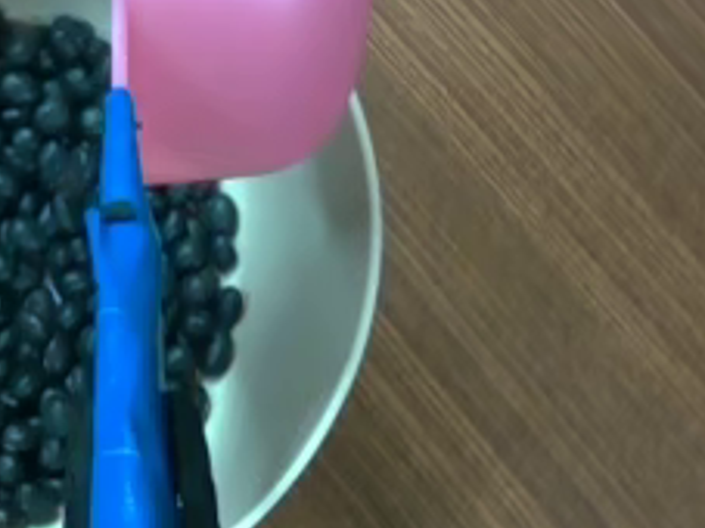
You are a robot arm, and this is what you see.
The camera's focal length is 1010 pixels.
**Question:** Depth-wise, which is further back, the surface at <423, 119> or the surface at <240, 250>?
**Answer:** The surface at <423, 119> is further.

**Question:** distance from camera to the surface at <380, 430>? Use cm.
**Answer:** Depth: 30.3 cm.

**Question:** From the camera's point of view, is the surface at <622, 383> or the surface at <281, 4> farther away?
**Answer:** Looks like the surface at <622, 383>.

